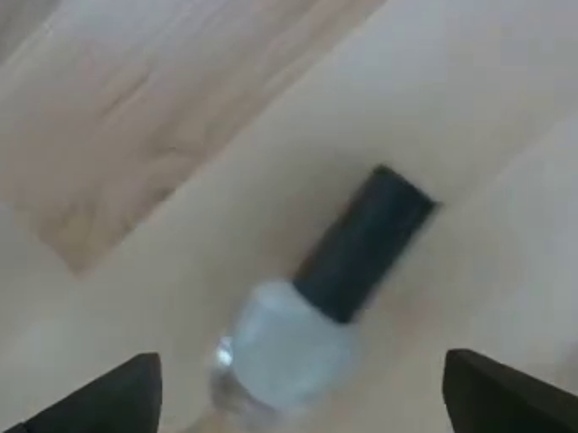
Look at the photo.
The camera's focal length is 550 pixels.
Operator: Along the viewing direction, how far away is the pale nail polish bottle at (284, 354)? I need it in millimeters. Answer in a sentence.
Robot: Measured from the camera, the pale nail polish bottle at (284, 354) is 125 mm away.
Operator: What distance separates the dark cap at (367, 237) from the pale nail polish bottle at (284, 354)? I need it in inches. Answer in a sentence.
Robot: Measured point to point, the dark cap at (367, 237) and the pale nail polish bottle at (284, 354) are 1.3 in apart.
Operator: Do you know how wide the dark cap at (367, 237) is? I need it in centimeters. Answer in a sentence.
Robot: To fit around the dark cap at (367, 237), the fingers should spread 1.6 cm.
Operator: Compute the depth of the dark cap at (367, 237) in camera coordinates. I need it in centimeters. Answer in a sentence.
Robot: The range from the camera to the dark cap at (367, 237) is 11.9 cm.
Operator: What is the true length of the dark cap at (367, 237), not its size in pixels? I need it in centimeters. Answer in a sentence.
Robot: Tip to tip, the dark cap at (367, 237) measures about 3.4 cm.
